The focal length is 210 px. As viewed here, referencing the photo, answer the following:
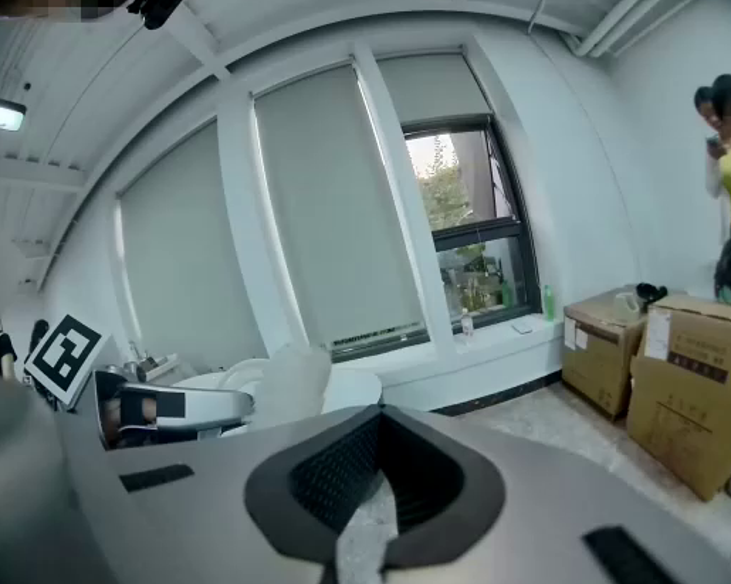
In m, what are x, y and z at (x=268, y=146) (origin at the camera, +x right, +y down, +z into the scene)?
(-0.673, -1.004, 1.272)

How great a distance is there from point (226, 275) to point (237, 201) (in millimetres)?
519

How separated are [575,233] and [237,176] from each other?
2104mm

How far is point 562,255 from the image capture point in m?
0.974

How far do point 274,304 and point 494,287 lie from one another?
1.526 meters

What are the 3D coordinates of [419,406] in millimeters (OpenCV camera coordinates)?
(321, 691, 1165)

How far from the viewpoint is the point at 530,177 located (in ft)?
3.437

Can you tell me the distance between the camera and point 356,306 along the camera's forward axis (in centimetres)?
131.4

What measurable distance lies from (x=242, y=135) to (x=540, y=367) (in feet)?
7.968

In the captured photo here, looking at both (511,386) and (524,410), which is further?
(511,386)

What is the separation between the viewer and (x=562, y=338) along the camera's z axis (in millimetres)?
1030

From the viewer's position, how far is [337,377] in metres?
1.079

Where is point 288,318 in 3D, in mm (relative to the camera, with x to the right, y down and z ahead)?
(-456, 153, 1234)

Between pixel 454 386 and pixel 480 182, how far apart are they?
147.7 cm

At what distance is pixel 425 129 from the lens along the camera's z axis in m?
1.253

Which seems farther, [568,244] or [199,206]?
[199,206]

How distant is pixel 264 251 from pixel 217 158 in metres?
0.931

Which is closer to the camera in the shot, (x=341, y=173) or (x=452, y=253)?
(x=341, y=173)

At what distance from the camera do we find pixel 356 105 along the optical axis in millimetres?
1182

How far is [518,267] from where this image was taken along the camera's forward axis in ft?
4.579

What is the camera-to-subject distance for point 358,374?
102.7 cm
